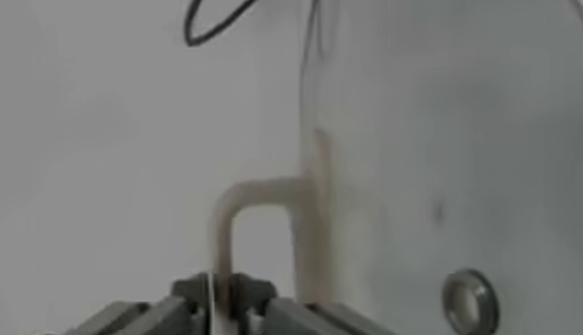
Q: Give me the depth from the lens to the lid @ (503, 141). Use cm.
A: 25.0 cm
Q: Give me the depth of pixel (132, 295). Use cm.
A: 53.7 cm
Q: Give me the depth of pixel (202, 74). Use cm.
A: 54.9 cm
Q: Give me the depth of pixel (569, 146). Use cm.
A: 21.2 cm
